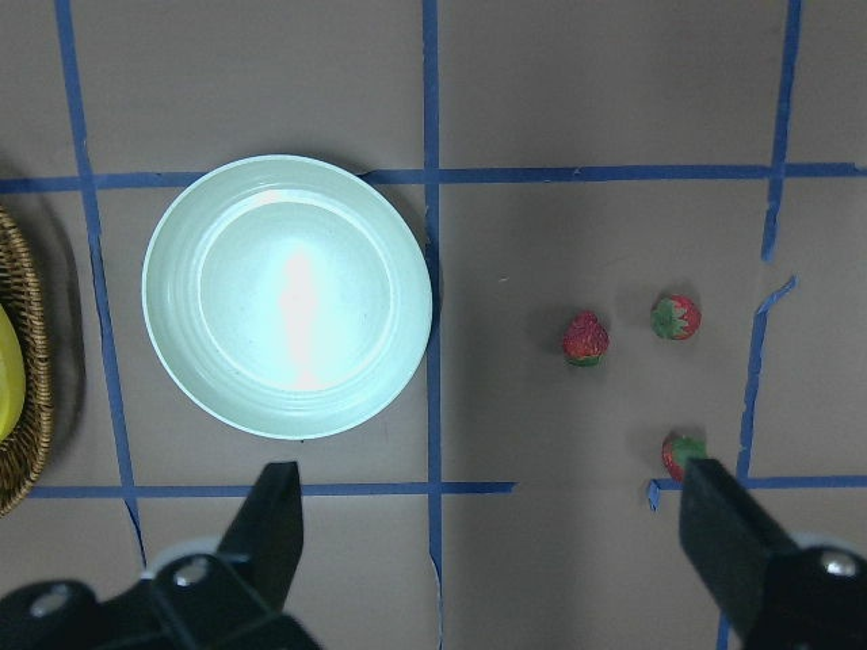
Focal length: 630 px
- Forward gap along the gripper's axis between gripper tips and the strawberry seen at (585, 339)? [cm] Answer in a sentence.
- The strawberry seen at (585, 339) is 27.9 cm ahead.
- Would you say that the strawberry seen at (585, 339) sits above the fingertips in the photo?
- Yes.
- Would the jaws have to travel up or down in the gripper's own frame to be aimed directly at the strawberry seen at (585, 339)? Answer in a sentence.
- In the end effector's frame, the vertical direction toward the strawberry seen at (585, 339) is down.
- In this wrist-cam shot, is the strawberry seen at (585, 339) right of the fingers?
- Yes.
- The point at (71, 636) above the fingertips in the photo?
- No.
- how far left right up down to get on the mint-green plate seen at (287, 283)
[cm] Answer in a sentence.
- You'd go 12.9 cm to the left and 0.6 cm up.
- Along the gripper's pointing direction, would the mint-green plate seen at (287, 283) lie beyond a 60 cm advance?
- No.
